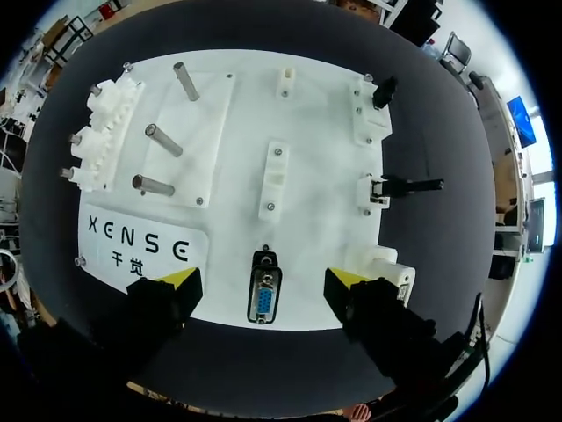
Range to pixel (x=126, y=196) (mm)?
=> 123mm
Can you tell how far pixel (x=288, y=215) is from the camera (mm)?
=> 134mm
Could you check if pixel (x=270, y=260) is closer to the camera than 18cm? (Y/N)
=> Y
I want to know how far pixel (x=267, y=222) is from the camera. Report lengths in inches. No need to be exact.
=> 5in
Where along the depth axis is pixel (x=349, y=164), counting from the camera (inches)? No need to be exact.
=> 5in
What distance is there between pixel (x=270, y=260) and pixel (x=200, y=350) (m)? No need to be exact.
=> 0.13m
